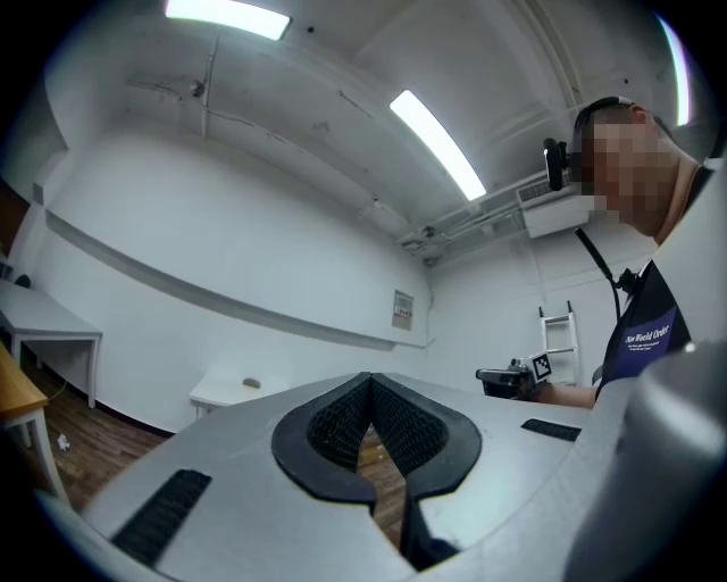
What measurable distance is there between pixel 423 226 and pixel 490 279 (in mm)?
1425

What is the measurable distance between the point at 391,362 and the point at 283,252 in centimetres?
227.6

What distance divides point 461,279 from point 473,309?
62.5 cm

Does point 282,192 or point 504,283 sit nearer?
point 282,192

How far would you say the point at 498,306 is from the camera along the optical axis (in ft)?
7.45

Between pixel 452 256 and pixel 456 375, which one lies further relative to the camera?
pixel 452 256

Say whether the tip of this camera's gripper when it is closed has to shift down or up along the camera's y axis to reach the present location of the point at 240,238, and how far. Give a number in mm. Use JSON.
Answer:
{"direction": "up", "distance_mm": 612}

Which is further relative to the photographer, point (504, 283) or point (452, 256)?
point (452, 256)

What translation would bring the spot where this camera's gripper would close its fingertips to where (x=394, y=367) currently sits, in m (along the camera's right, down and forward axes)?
(0.459, 1.245, 2.599)

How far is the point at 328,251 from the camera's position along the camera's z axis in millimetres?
2186

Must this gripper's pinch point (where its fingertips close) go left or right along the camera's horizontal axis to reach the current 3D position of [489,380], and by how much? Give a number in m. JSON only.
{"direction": "right", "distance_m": 0.296}

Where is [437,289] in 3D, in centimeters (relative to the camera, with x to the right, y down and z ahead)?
(140.2, -2.0, 324.1)

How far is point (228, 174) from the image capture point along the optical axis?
150.4cm

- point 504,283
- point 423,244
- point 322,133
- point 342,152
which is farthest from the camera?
point 423,244

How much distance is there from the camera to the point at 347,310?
217.9 centimetres

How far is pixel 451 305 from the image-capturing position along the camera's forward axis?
2.91 metres

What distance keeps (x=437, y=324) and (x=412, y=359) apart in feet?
2.58

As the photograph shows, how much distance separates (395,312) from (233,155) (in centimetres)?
325.3

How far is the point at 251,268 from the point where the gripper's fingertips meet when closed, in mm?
1928

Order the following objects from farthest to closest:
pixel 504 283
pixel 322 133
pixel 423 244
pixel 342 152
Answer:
pixel 423 244 → pixel 504 283 → pixel 342 152 → pixel 322 133

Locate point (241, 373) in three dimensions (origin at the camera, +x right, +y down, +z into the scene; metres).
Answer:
(-1.305, 0.867, 1.452)

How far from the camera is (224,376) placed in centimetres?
134.1

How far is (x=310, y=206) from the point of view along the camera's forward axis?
2143 millimetres

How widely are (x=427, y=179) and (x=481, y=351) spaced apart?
2651 millimetres

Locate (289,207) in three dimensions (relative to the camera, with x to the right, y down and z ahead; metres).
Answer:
(-0.988, -1.056, 1.953)

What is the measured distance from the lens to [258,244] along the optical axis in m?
1.66

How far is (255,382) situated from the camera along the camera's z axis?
139.1 cm
